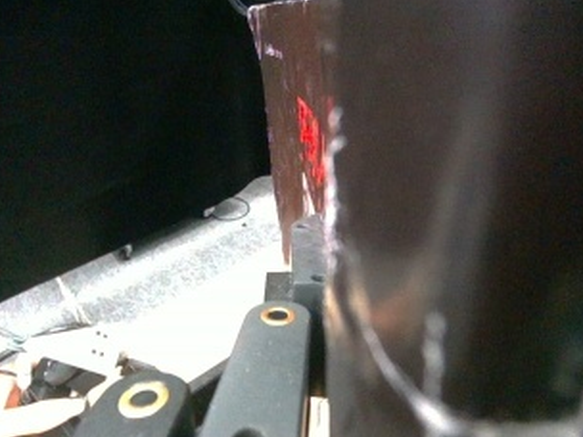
nearer the camera? pixel (x=91, y=221) or pixel (x=29, y=98)
=> pixel (x=29, y=98)
Is pixel (x=137, y=52) or pixel (x=192, y=156) the nearer one?
=> pixel (x=137, y=52)
How far away from the viewer does pixel (x=110, y=301) sit (m)? Round it.
=> approx. 1.4 meters
I'd like to know the distance between pixel (x=137, y=52) and pixel (x=29, y=98). I need it in m. Round it.
=> approx. 0.3 meters
What's the depth of pixel (x=181, y=290) in this frame (m)? Round it.
=> approx. 1.4 meters
